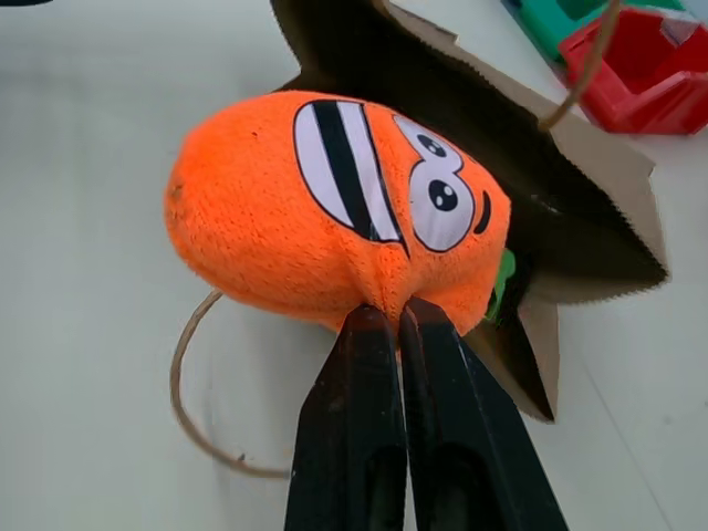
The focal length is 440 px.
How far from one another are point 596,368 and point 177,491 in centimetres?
26.2

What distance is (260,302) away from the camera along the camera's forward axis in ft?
0.331

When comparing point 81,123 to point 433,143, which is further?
point 81,123

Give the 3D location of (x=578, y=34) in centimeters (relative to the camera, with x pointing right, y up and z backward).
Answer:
(23.3, 23.6, -43.9)

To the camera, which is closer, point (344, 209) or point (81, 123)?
point (344, 209)

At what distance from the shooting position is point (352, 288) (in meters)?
0.096

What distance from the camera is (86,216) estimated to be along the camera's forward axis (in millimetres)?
240

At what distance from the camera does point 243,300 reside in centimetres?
10.2

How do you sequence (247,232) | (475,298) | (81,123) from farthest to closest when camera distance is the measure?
(81,123), (475,298), (247,232)

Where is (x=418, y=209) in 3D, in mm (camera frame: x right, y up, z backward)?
(17, 14, -105)

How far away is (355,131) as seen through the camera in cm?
10.6

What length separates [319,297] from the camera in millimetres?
97

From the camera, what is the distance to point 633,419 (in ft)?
0.912

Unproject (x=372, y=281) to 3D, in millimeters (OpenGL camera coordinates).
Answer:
(5, -3, -94)

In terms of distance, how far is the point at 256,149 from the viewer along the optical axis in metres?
0.101

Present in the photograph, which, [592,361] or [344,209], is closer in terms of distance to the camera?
[344,209]

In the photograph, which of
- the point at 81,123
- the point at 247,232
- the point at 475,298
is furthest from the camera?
the point at 81,123

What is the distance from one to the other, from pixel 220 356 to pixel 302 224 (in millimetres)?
154

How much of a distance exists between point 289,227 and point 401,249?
0.025 metres

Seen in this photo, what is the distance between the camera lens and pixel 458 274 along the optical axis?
0.115m

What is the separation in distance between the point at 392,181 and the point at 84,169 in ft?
0.736

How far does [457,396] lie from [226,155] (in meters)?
0.073

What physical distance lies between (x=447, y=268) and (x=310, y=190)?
1.56 inches
